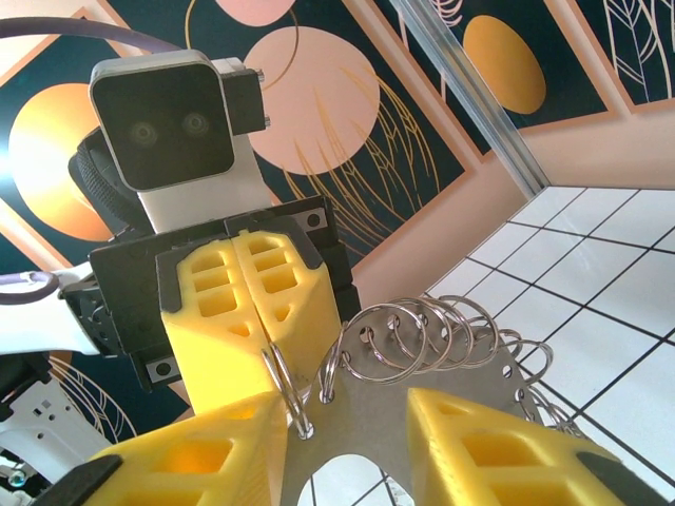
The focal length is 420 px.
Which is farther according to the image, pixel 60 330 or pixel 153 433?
pixel 60 330

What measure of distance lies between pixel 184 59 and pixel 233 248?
6.7 centimetres

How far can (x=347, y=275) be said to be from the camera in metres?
0.193

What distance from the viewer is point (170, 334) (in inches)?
4.54

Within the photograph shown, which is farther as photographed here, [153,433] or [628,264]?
[628,264]

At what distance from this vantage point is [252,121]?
0.553 feet

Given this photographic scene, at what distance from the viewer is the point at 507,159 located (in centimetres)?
79.6

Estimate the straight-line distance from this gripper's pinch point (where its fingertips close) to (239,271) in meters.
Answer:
0.060

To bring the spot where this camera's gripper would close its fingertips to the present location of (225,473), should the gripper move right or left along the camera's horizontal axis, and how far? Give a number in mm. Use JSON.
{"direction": "left", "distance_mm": 18}

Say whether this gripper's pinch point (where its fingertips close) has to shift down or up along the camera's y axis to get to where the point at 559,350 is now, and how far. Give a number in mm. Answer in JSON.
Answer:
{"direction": "down", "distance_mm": 66}

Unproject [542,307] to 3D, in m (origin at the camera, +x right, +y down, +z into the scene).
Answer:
(0.257, 0.062, 0.518)

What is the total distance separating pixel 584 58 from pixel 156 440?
638mm

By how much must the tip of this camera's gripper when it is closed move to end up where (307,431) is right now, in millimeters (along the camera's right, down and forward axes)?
(-10, 10, 13)

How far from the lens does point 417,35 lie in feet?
2.410

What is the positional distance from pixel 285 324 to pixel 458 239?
0.755 metres

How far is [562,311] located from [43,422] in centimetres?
57.4

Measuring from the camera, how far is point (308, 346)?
0.113m

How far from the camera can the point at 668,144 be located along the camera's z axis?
51.2 centimetres

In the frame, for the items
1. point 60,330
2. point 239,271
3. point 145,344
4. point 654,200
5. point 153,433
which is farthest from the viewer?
point 654,200

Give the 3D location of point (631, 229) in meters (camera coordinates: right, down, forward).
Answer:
(0.370, -0.035, 0.519)

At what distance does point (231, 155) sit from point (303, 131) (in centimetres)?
61.2

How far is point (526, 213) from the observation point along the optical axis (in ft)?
2.419

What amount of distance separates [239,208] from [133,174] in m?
0.044

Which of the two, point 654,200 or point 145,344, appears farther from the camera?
point 654,200

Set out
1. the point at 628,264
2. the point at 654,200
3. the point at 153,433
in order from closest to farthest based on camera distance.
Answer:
the point at 153,433 → the point at 628,264 → the point at 654,200

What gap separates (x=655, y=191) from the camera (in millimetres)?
541

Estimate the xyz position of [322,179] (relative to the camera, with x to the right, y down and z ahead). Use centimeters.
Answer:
(-2.7, -14.2, 76.6)
